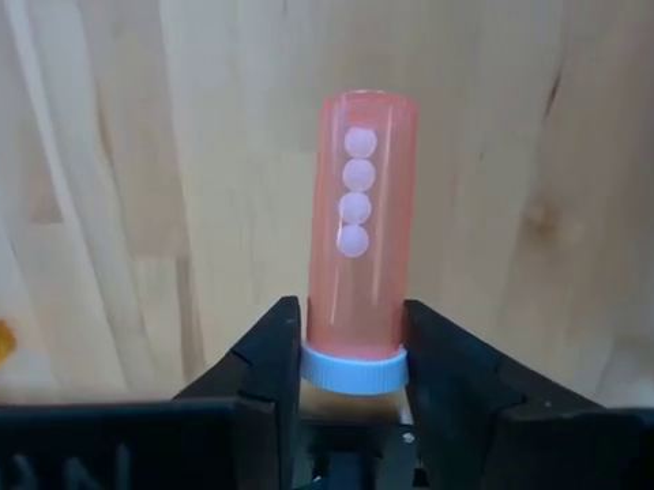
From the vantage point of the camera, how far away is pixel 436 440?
0.281ft

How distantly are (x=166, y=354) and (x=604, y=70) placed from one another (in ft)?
1.220

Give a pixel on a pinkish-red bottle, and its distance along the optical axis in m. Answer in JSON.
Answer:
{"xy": [360, 232], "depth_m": 0.096}

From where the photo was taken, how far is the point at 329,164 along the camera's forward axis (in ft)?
0.324

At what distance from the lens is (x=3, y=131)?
0.960ft

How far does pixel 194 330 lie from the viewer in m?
0.356

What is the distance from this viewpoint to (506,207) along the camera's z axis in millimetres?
299

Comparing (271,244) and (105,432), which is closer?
(105,432)

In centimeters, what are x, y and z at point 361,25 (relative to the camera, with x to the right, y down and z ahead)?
(2.0, -12.7, 25.6)

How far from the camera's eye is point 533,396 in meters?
0.063

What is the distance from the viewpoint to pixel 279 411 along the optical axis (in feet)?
0.249

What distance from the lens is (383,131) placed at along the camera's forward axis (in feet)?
0.313

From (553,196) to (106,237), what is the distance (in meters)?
0.316

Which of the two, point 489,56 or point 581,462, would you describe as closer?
point 581,462

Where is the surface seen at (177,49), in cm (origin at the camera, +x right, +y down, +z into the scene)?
(-9.1, -11.9, 26.6)

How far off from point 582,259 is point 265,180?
0.748 ft

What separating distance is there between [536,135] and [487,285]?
10.9 cm

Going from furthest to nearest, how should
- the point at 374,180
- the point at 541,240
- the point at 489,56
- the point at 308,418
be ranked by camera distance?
the point at 308,418 > the point at 541,240 > the point at 489,56 > the point at 374,180
